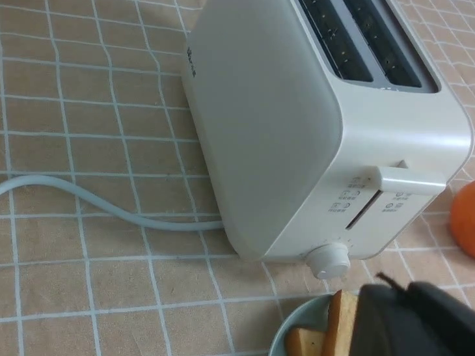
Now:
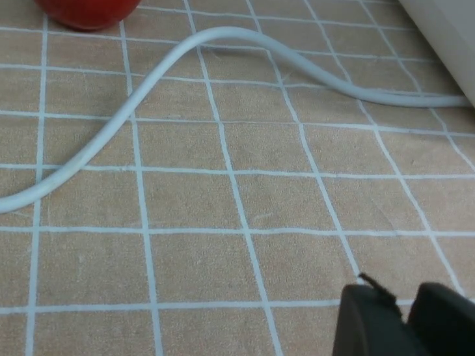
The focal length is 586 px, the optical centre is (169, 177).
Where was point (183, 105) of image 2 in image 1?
out of view
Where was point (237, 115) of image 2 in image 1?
[35, 254]
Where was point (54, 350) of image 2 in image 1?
out of view
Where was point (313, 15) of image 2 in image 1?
[122, 131]
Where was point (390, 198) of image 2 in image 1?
[147, 329]
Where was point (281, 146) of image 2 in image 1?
[67, 284]
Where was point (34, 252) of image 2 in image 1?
out of view
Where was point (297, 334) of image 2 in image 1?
out of view
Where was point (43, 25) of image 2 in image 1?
out of view
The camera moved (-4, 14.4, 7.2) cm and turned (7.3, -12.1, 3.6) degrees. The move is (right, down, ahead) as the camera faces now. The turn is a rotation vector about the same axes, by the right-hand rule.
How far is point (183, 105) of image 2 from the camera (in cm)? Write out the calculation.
Same point in image 1: out of view, so can't triangulate
Depth ≈ 33.1 cm
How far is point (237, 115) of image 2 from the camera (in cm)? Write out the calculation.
Same point in image 1: (35, 254)
Lens distortion: small
With the camera's turn undone = (35, 254) rotated by (-7.3, 12.1, -3.6) degrees = (167, 333)
Parallax in y = 333 - 115 = 218 px
Pixels from centre = 333 - 177 = 156 px
Depth = (focal length × move down - pixels from centre × move ahead) / parallax = (586 × 14.4 - 156 × 7.2) / 218 = (8438.4 - 1123.2) / 218 = 7315.2 / 218 = 33.6 cm
